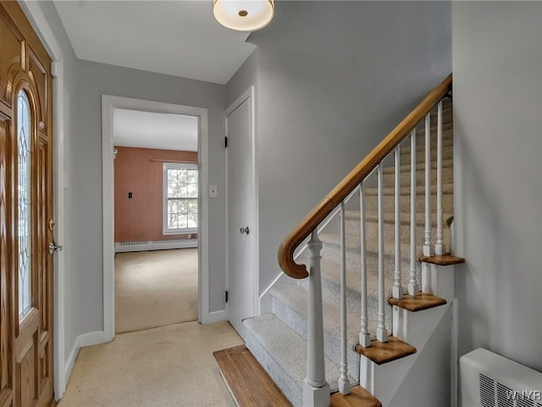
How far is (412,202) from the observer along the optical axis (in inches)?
54.7

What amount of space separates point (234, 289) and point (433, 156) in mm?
2108

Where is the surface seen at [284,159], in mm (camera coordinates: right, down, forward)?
(106, -356, 2180)

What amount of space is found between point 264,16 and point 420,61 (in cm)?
197

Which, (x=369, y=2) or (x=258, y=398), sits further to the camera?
(x=369, y=2)

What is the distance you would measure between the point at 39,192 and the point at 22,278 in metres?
0.44

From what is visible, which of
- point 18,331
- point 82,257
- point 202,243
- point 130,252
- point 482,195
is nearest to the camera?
point 18,331

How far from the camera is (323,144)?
2366 mm

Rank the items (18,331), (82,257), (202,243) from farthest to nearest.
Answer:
(202,243)
(82,257)
(18,331)

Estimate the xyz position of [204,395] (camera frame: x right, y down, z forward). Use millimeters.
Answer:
(-407, 1164, 1627)

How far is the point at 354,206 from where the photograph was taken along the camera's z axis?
262 cm

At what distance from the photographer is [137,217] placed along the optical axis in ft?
19.6

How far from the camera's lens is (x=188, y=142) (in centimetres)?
556

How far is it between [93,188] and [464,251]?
8.35 ft

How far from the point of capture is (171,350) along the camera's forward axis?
2.09 m

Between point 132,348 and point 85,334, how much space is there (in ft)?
1.31

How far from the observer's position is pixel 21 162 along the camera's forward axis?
117 centimetres

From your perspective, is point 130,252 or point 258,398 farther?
point 130,252

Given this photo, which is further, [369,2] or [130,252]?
[130,252]

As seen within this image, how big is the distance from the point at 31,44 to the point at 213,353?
2108 mm

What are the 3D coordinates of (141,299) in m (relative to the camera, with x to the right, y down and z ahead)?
(-1.54, 1.14, 3.13)

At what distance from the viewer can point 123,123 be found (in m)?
4.16

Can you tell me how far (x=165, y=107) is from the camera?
2432 mm
